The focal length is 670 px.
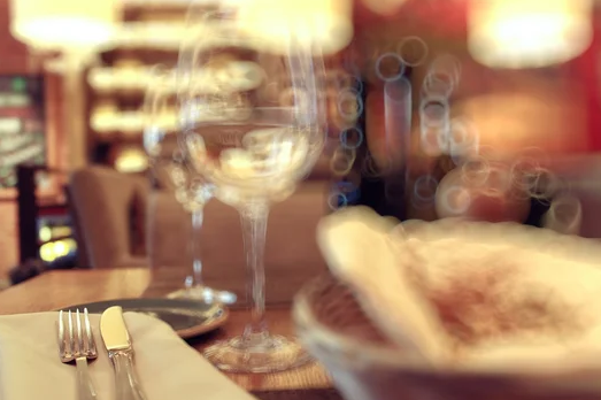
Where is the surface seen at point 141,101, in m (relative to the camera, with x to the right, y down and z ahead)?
(-1.34, -0.83, 5.62)

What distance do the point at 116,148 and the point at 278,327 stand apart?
205 inches

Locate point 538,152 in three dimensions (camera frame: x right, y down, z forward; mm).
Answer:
(2090, -419, 5913)

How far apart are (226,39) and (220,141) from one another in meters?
0.08

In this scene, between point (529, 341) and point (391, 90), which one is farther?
point (391, 90)

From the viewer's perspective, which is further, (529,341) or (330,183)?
(330,183)

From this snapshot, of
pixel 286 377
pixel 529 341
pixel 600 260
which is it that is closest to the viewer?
pixel 529 341

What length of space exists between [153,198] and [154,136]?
0.34 meters

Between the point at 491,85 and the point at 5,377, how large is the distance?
230 inches

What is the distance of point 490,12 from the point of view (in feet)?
13.5

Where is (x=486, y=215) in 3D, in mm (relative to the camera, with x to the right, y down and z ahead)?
(600, 50, 2162)

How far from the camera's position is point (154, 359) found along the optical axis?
0.39 m

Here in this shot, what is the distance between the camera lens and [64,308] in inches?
21.8

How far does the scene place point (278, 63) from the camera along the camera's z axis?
531 mm

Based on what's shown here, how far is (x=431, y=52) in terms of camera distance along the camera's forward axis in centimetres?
559

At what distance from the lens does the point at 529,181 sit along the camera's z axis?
303 cm

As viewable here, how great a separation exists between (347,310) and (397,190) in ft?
15.8

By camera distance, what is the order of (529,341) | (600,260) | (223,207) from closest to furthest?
(529,341) < (600,260) < (223,207)

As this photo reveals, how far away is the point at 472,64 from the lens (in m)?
5.73

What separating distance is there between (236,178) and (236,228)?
0.52 metres

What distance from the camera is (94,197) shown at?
2.18m

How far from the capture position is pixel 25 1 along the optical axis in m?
2.78

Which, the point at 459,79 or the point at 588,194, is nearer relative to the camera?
the point at 588,194
